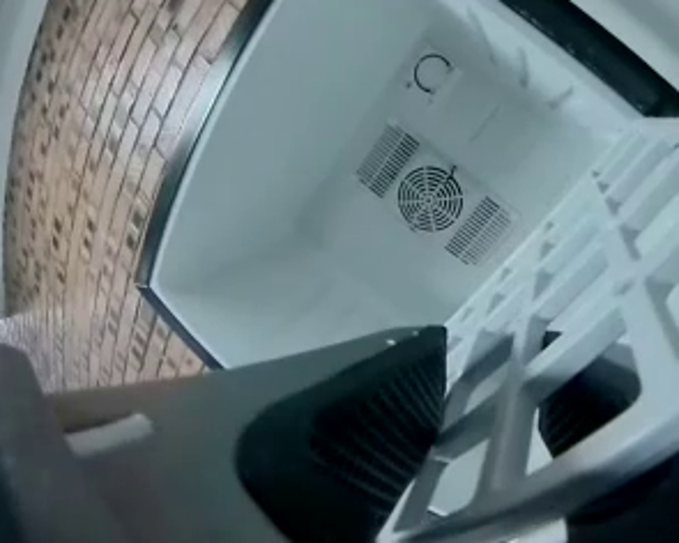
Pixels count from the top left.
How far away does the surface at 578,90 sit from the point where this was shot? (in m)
0.152 meters
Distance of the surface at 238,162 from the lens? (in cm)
31.5 centimeters
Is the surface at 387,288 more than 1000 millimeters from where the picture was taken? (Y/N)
N
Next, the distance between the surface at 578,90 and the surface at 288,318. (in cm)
37.1 centimeters
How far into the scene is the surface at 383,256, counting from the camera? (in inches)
18.6 inches
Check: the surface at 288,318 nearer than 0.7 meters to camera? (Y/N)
Y
